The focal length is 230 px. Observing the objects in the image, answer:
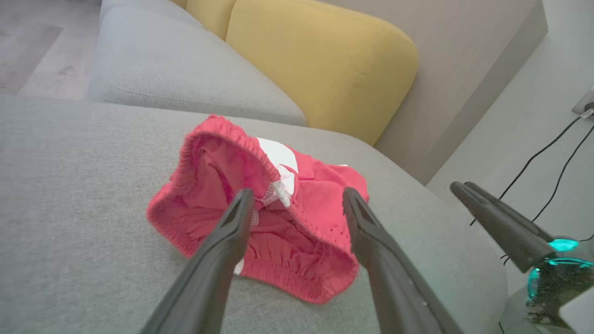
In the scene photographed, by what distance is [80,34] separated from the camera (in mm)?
1480

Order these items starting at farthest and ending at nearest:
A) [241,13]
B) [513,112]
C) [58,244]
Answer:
[241,13] > [513,112] > [58,244]

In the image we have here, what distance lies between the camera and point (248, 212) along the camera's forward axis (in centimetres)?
9.5

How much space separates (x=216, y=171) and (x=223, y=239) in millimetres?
82

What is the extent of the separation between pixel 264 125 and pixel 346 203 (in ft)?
1.21

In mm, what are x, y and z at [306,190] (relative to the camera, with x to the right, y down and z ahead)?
(8, 12, 210)

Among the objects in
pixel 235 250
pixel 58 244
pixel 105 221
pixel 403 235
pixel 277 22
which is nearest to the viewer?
pixel 235 250

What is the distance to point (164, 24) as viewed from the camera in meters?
0.90

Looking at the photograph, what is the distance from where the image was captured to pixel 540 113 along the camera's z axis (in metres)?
0.74

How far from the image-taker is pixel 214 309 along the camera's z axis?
6.5cm

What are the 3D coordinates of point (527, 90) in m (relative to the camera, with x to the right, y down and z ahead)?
(0.820, -0.313, 0.770)

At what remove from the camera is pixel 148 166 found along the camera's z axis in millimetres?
224

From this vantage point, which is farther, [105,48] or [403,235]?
[105,48]

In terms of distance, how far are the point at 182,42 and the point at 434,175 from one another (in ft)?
3.73

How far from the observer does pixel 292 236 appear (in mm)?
207

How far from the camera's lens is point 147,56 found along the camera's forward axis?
0.56 meters

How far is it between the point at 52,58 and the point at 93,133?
1459 mm

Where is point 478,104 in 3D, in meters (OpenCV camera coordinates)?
(0.630, -0.256, 0.772)

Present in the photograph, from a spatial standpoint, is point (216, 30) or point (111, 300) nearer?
point (111, 300)

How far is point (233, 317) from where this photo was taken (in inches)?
6.09

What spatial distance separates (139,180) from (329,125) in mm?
637

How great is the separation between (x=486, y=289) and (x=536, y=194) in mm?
729

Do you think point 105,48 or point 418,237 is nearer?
point 418,237
